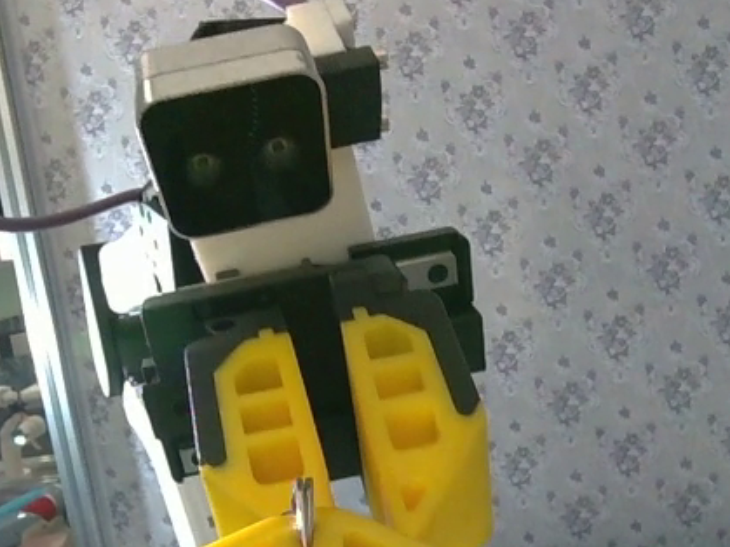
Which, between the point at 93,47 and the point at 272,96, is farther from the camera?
the point at 93,47

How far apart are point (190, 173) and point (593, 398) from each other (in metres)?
0.678

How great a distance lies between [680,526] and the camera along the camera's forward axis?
767 millimetres

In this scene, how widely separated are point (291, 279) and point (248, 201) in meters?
0.027

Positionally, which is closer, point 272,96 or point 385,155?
point 272,96

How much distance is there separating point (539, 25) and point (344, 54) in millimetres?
613

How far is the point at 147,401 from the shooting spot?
0.187m

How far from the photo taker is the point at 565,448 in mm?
757

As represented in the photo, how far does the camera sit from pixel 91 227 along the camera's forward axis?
28.93 inches

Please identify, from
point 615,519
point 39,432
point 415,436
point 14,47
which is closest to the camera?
point 415,436

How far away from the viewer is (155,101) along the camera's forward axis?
0.140 meters

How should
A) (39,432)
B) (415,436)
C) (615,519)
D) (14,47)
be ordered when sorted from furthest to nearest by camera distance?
(39,432), (615,519), (14,47), (415,436)

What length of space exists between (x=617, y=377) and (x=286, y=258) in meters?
0.634

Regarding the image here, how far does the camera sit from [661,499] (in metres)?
0.763

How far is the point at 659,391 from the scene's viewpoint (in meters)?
0.751

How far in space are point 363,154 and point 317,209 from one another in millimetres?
562

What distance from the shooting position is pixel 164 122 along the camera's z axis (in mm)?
144

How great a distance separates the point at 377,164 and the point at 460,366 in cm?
58.7

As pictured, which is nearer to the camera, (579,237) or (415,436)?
(415,436)

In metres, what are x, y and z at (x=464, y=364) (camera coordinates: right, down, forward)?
(0.022, 0.021, 0.157)

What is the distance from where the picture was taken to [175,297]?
7.18 inches

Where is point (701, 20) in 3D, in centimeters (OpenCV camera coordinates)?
(33.3, -25.3, 71.5)

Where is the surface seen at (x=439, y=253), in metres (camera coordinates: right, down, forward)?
(0.022, -0.006, 0.204)
